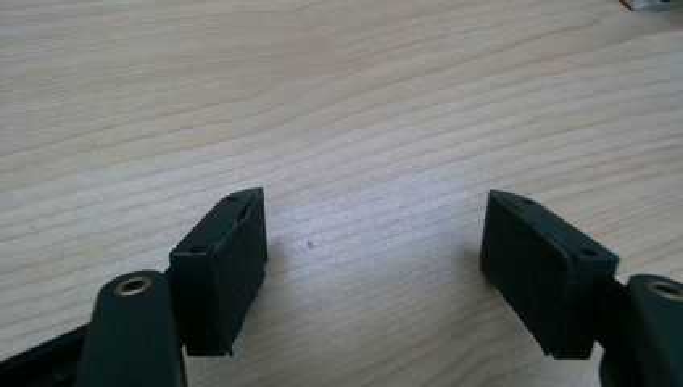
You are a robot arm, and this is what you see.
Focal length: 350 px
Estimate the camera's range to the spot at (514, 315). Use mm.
100
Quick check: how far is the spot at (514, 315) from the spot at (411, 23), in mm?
133
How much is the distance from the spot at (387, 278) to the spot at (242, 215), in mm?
49
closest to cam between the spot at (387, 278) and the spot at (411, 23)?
spot at (387, 278)
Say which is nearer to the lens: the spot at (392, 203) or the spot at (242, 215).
spot at (242, 215)
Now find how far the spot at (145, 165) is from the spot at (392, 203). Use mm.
88
